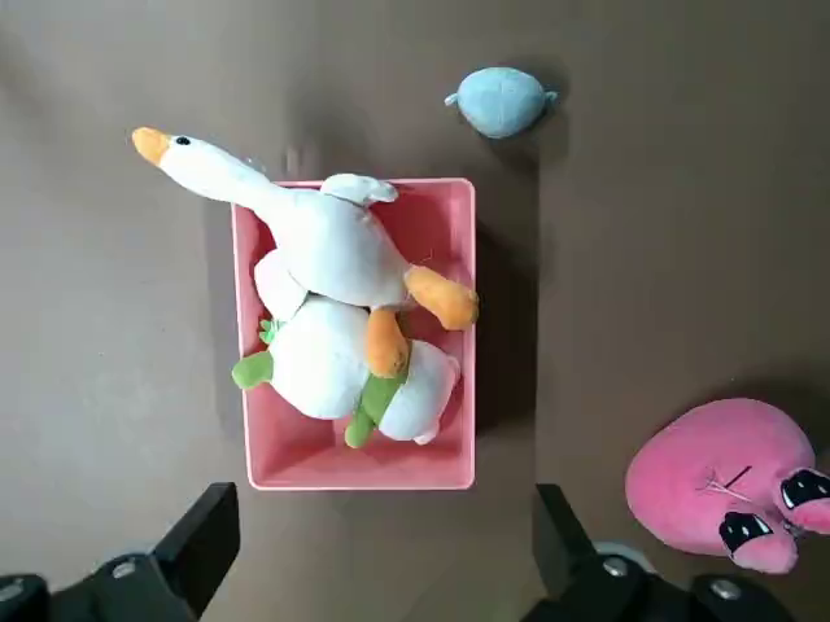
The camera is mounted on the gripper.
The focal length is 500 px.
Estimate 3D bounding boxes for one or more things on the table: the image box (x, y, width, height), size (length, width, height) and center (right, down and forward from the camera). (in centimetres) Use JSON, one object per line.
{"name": "blue plush toy", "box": [445, 67, 113, 72], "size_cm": [8.8, 7.5, 6.1], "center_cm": [9.1, -22.5, 54.3]}

